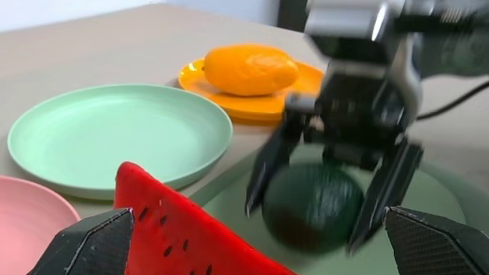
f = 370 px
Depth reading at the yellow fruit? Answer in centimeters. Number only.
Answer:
41
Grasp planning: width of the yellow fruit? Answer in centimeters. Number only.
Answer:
6
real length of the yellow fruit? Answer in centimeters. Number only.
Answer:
11
